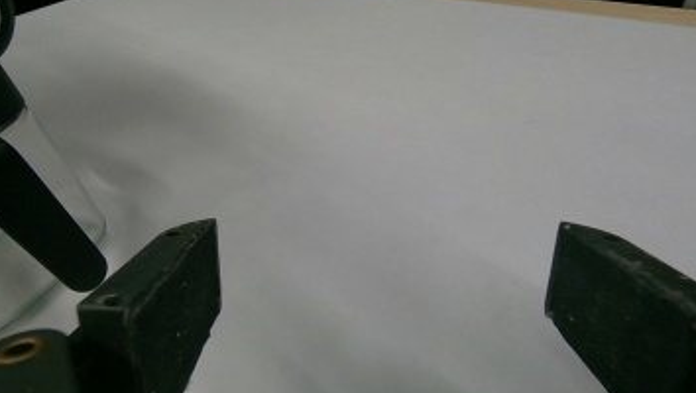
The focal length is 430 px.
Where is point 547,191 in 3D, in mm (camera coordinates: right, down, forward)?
(88, -2, 189)

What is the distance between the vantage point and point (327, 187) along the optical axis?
0.21 meters

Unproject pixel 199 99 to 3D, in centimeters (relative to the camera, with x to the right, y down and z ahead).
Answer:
(-10.1, -6.6, 29.1)

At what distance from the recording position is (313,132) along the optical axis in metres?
0.24

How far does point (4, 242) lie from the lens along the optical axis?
0.487ft

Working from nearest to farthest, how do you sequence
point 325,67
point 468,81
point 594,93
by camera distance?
point 594,93, point 468,81, point 325,67

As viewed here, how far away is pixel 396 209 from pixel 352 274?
1.56 inches

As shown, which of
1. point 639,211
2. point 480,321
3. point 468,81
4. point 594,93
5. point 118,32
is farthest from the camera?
point 118,32

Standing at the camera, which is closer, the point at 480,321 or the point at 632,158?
the point at 480,321

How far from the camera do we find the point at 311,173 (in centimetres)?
21.5

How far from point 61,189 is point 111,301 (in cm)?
13.5

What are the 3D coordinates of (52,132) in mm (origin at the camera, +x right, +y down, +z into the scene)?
(-195, -42, 278)

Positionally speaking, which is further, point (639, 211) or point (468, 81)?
point (468, 81)

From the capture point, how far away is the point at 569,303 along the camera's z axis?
9.1 cm

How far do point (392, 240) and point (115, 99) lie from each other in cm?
24.3

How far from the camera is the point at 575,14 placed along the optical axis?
329 mm

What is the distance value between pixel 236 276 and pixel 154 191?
0.265 ft

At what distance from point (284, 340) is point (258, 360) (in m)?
0.01

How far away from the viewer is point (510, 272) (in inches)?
6.26

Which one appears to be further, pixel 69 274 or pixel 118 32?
pixel 118 32

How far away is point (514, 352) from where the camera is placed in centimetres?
13.5

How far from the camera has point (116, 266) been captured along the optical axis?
0.599 ft

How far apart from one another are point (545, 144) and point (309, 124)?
0.416 ft
